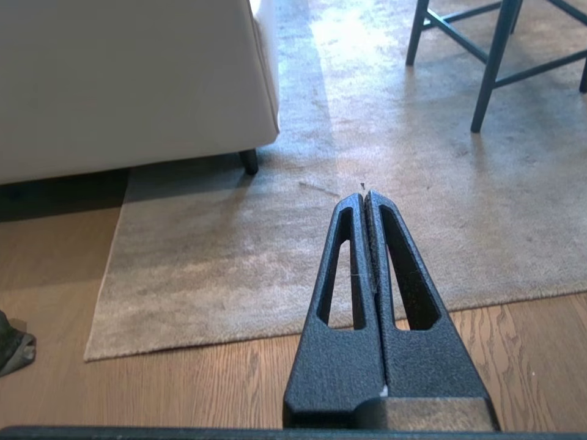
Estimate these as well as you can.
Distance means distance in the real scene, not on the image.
- straight-line distance point (125, 387) to point (265, 278): 33.1 centimetres
- point (243, 319) depth estimate: 81.2 centimetres
- point (224, 343) → point (235, 51) length: 55.4 centimetres
- camera depth of point (557, 52): 117.8 centimetres
- point (125, 387) range from camera: 78.1 centimetres
